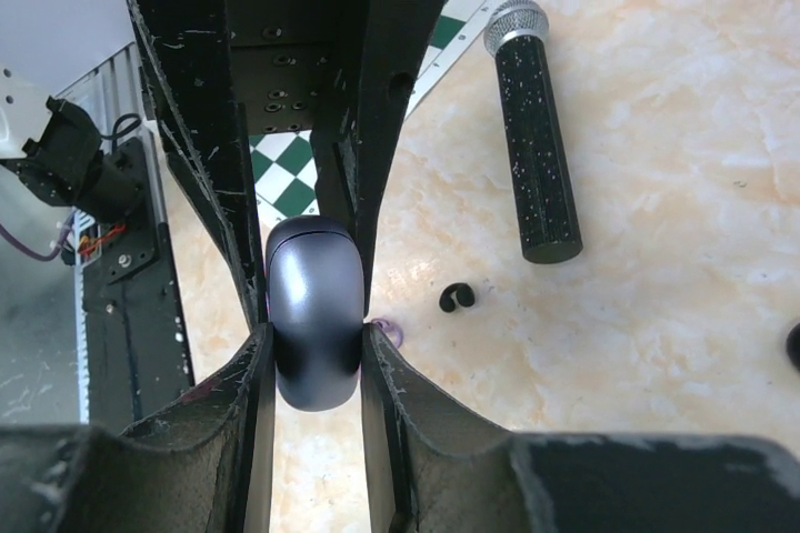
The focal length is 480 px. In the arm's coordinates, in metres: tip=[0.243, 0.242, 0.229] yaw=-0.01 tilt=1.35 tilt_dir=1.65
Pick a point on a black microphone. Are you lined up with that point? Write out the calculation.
Black microphone: pixel (517, 28)
Spot straight below the gripper: (323, 335)
Offset right in the picture ≈ 0.099 m
Offset up in the picture ≈ 0.297 m
Picture right, in the arm's axes = (cos(yaw), sin(yaw)) = (cos(-0.01), sin(-0.01)) = (1.000, -0.010)
Picture up, in the arm's axes = (-sin(yaw), cos(yaw)) = (0.010, 1.000)
Move = offset right * picture right + offset up * picture up = 0.099 * (1.000, -0.010) + 0.297 * (0.010, 1.000) = (0.102, 0.296) m
New position = tip + move = (0.243, 0.242) + (0.102, 0.296) = (0.345, 0.538) m
Distance to move = sqrt(0.102^2 + 0.296^2) = 0.313 m
Lined up (within 0.02 m)? 0.313 >= 0.02, so no
